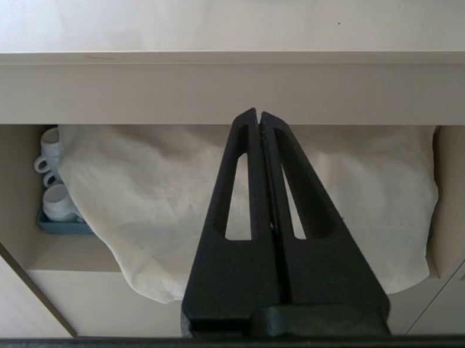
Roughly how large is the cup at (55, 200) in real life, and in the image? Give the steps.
Physical size ~ 7.6 cm
Opposite edges: (49, 188), (66, 221)
Size in pixels = sqrt((66 - 49)**2 + (221 - 188)**2) = 37 px
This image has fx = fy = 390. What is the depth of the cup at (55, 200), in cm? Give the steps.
Distance from the camera = focal length * physical size / size in pixels = 390 * 7.6 / 37 = 80.1 cm
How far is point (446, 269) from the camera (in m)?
0.69
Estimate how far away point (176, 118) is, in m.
0.46
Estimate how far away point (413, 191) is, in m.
0.69
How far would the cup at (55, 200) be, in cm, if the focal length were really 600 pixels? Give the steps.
Distance from the camera = focal length * physical size / size in pixels = 600 * 7.6 / 37 = 123.2 cm
